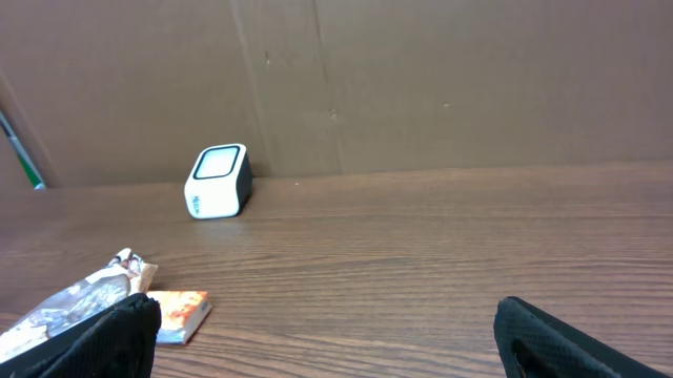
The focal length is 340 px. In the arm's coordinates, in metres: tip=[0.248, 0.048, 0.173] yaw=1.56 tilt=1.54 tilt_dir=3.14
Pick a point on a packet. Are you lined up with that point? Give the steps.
Packet: at (122, 279)
Going straight down, the gripper lands: below the picture
Offset right in the picture ≈ -0.274 m
Offset up in the picture ≈ 0.232 m
Picture right, in the arm's axes = (cos(yaw), sin(yaw)) = (cos(1.56), sin(1.56)) = (0.011, 1.000)
Picture up, in the arm's axes = (-sin(yaw), cos(yaw)) = (-1.000, 0.011)
Move = offset right × picture right + offset up × picture up = -0.274 × (0.011, 1.000) + 0.232 × (-1.000, 0.011) = (-0.235, -0.271) m
Target = tip + move = (0.248, 0.048) + (-0.235, -0.271) = (0.013, -0.223) m
Length of the move = √((-0.235)² + (-0.271)²) = 0.359 m
Lined up (within 0.02 m)? 0.359 ≥ 0.02, so no
